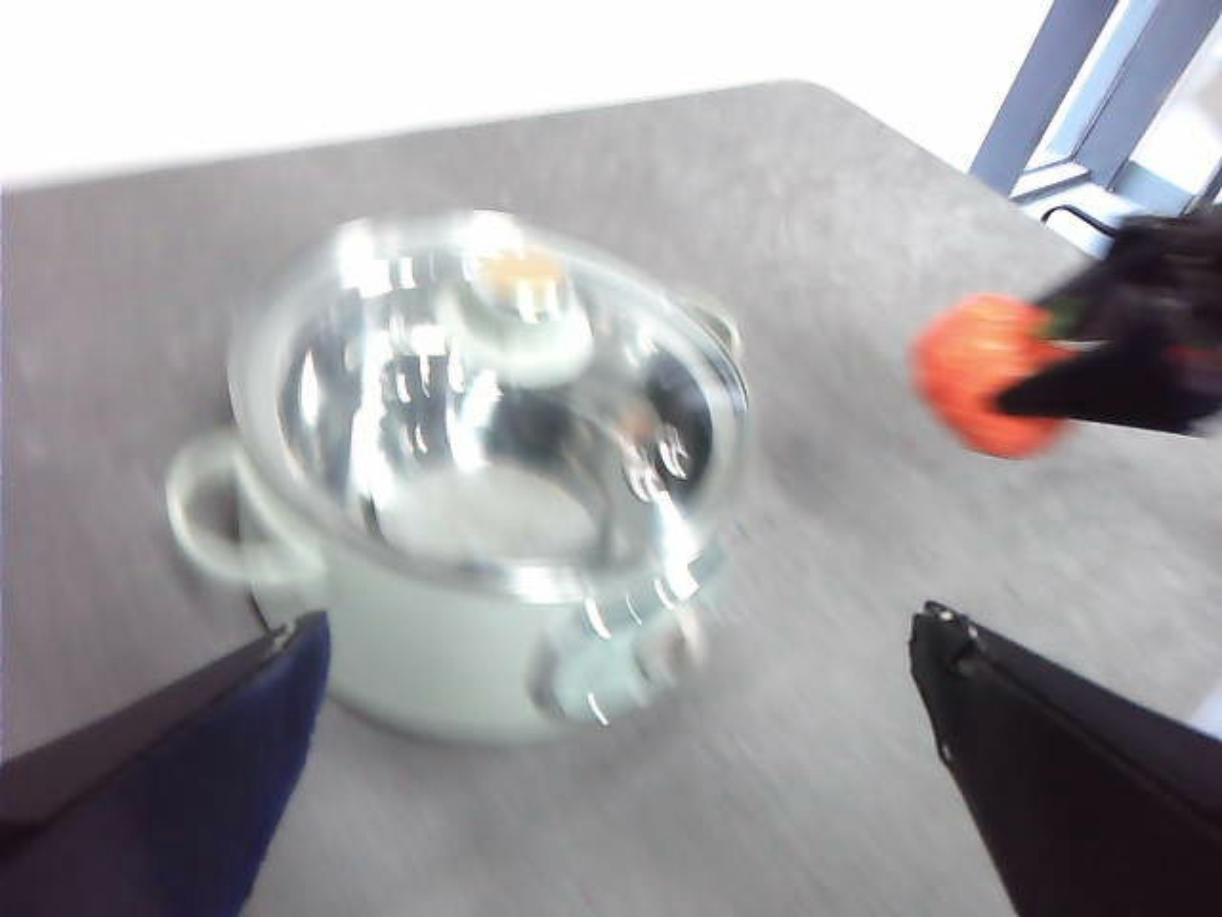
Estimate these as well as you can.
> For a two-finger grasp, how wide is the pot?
~0.226m
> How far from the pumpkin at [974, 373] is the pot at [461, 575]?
~0.263m
